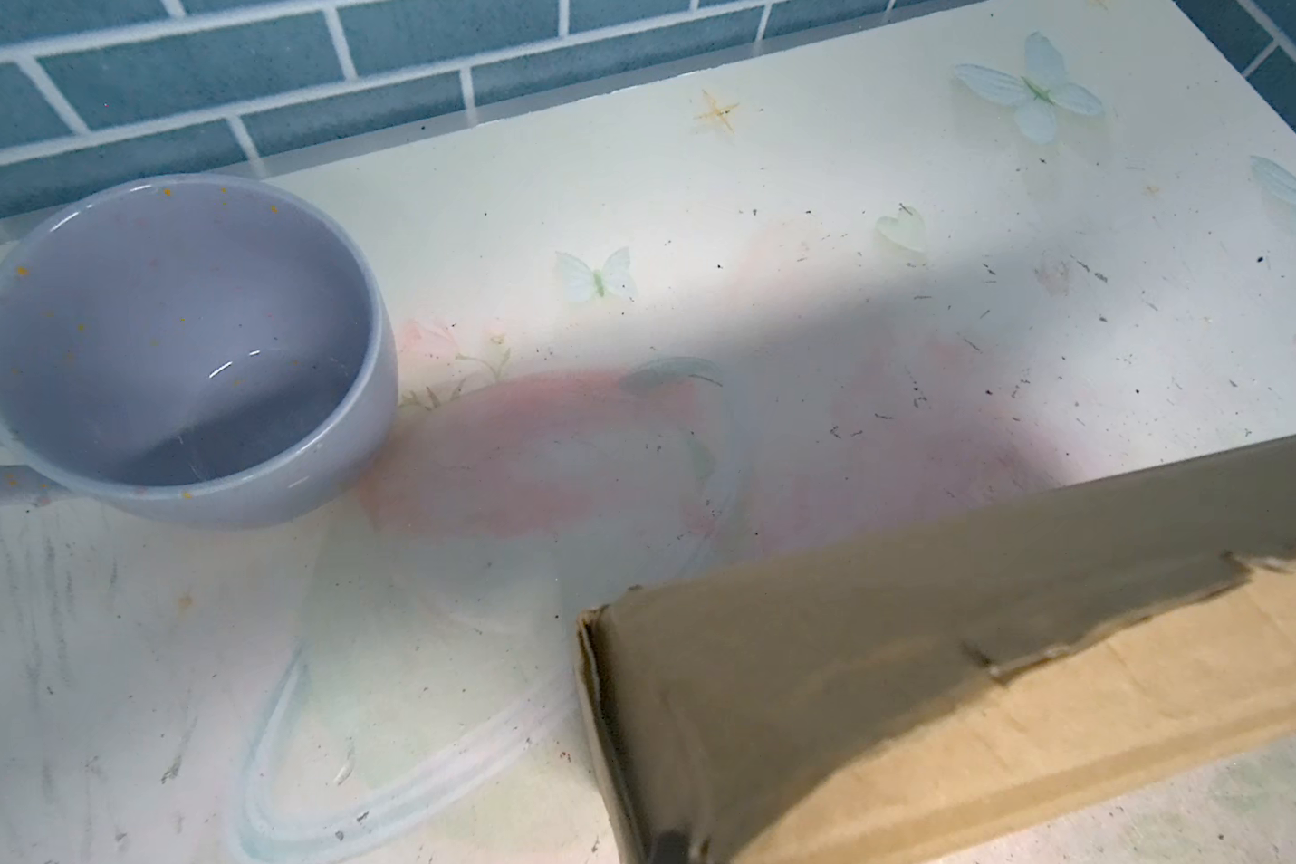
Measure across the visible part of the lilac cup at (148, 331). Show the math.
Real span ≈ 11.9 cm
Edge pixels: (131, 513), (163, 176)
Apparent span = √((163 − 131)² + (513 − 176)²) = 339 px
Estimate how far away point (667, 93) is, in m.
0.387
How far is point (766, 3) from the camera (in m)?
0.429
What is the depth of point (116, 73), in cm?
28.5
